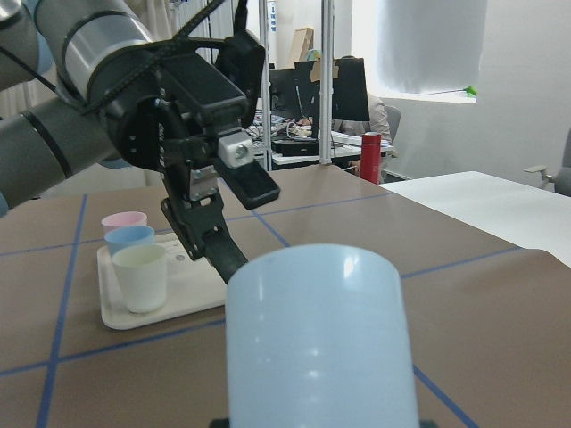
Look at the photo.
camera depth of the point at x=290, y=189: 47.2 in.
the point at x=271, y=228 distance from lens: 36.1 in.
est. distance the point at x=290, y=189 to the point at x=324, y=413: 42.8 in.
